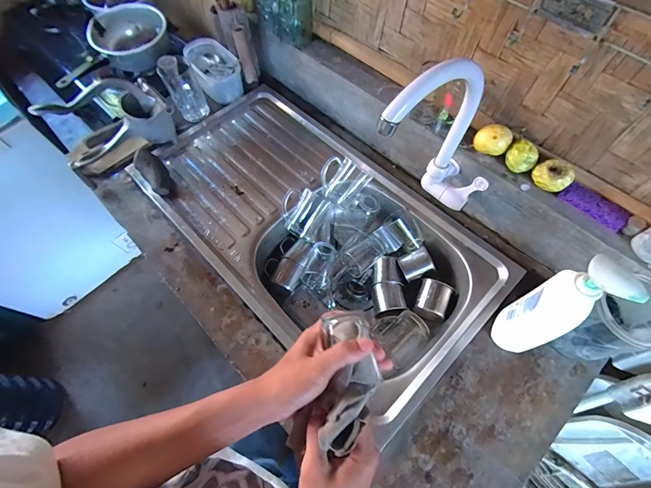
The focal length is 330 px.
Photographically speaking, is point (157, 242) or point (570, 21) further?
point (157, 242)

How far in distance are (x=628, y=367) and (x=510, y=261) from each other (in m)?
0.25

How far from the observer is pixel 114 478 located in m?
0.32

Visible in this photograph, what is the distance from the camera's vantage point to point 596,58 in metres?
0.46

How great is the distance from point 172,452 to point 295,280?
388 mm

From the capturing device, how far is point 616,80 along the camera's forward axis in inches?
18.02

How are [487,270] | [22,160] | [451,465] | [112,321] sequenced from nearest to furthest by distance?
1. [451,465]
2. [487,270]
3. [22,160]
4. [112,321]

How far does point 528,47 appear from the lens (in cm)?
50.8

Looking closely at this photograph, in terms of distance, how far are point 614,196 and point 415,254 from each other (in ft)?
1.08

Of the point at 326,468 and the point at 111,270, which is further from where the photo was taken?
the point at 111,270

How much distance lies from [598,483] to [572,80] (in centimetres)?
79.3

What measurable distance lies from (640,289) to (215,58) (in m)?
0.94

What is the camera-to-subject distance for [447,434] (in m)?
0.50

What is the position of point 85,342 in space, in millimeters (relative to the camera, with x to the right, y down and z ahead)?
(-1065, 439, 1483)

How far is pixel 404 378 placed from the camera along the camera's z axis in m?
0.54

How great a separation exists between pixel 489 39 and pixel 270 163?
475 mm

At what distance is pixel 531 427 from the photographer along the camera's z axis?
1.657ft

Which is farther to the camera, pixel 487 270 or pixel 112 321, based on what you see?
pixel 112 321

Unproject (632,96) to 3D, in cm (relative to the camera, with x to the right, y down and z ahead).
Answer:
(42.0, -20.2, 45.7)

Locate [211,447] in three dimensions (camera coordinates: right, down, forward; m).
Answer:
(-0.118, 0.212, 0.347)

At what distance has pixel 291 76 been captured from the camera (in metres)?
0.83

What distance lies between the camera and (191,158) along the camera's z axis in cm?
79.0

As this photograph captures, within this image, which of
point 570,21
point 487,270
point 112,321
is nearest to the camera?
point 570,21
